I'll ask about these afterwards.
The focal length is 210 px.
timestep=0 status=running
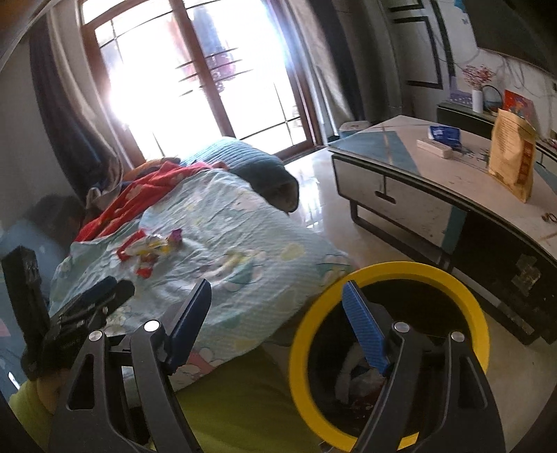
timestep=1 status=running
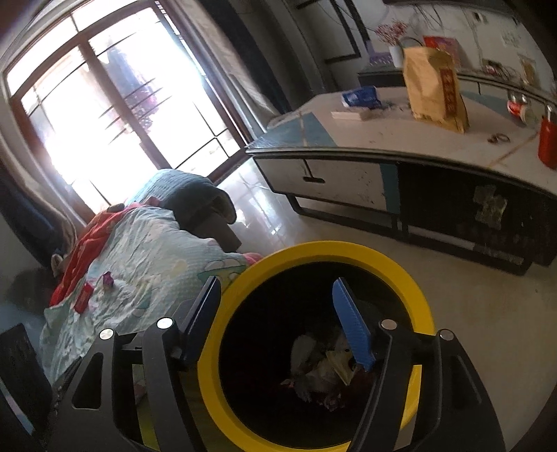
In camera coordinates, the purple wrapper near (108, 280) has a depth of 33.5 centimeters.
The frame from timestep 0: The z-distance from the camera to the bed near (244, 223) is 38.1 centimeters.
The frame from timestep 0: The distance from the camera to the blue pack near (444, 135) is 63.5 centimeters.
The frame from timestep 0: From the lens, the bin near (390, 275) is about 28.1 centimeters away.
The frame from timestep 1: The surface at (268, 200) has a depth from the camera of 140.3 centimeters.
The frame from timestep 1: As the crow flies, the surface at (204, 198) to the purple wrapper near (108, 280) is 61.9 centimeters.
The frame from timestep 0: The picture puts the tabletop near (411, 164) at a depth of 62.7 centimeters.
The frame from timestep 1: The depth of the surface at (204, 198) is 90.3 centimeters.
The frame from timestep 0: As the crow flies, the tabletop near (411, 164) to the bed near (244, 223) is 62.8 centimeters.
